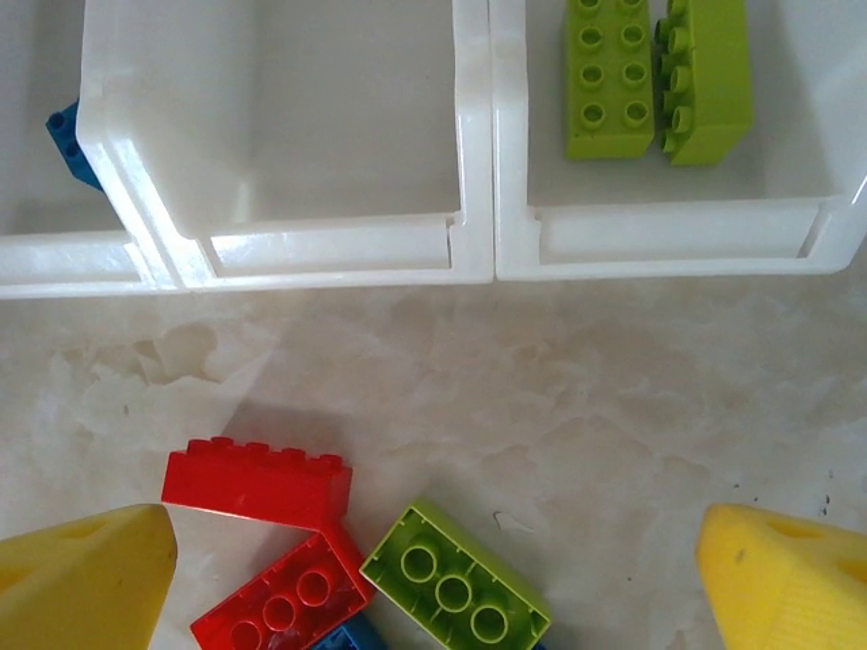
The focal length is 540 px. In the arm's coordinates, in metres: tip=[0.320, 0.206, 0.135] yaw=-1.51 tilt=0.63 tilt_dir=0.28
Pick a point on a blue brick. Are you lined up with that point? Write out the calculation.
Blue brick: pixel (61, 122)
Going straight down, the gripper lands at: (482, 466)
Gap right in the picture ≈ -0.184 m
Gap up in the picture ≈ 0.151 m
Picture right, in the arm's axes = (cos(yaw), sin(yaw)) = (cos(-1.51), sin(-1.51)) = (0.061, -0.998)
Picture up, in the arm's axes = (-sin(yaw), cos(yaw)) = (0.998, 0.061)
Move = gap right · picture right + gap up · picture up = -0.184 · (0.061, -0.998) + 0.151 · (0.998, 0.061) = (0.139, 0.193) m
Target = tip + move = (0.320, 0.206) + (0.139, 0.193) = (0.459, 0.399) m
Length of the move = √(0.139² + 0.193²) = 0.238 m
Lined up (within 0.02 m)? 0.238 ≥ 0.02, so no
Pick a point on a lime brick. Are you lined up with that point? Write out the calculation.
Lime brick: pixel (702, 64)
Going straight down, the gripper lands at: (482, 466)
Gap right in the picture ≈ 0.086 m
Gap up in the picture ≈ 0.145 m
Picture right, in the arm's axes = (cos(yaw), sin(yaw)) = (cos(-1.51), sin(-1.51)) = (0.061, -0.998)
Picture up, in the arm's axes = (-sin(yaw), cos(yaw)) = (0.998, 0.061)
Move = gap right · picture right + gap up · picture up = 0.086 · (0.061, -0.998) + 0.145 · (0.998, 0.061) = (0.150, -0.077) m
Target = tip + move = (0.320, 0.206) + (0.150, -0.077) = (0.470, 0.129) m
Length of the move = √(0.150² + (-0.077)²) = 0.169 m
Lined up (within 0.02 m)? 0.169 ≥ 0.02, so no
